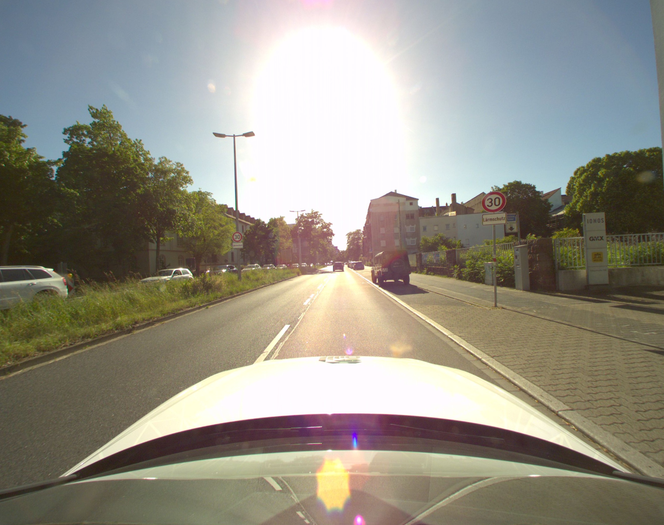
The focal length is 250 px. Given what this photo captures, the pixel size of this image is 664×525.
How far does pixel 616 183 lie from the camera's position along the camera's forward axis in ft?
135

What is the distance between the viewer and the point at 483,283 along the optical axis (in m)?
12.1

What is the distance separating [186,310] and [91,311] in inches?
96.1

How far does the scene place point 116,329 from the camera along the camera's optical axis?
5707mm

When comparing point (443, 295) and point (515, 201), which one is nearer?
point (443, 295)

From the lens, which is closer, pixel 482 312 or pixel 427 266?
pixel 482 312

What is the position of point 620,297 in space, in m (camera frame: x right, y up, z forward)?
(8.18, -0.98, 7.02)

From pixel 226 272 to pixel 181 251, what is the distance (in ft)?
115

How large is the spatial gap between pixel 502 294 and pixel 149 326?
10881 millimetres

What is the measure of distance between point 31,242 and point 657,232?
4269 cm

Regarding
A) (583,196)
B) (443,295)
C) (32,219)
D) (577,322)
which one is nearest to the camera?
(577,322)

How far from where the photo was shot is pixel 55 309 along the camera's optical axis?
19.0ft

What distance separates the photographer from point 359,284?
649 inches

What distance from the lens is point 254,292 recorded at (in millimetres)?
13451

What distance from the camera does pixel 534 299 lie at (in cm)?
751

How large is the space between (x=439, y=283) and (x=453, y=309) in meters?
6.85

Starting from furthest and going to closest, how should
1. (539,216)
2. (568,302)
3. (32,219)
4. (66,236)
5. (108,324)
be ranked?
(539,216) > (66,236) > (32,219) > (568,302) > (108,324)

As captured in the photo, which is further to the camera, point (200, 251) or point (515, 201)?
point (515, 201)

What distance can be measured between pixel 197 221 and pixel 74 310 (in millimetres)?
28890

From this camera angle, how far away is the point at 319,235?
48.8m

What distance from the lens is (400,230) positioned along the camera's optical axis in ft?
236

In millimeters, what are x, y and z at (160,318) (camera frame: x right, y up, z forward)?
(-4679, -1508, 6993)

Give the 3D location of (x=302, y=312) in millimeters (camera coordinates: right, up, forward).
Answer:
(-874, -1474, 7616)
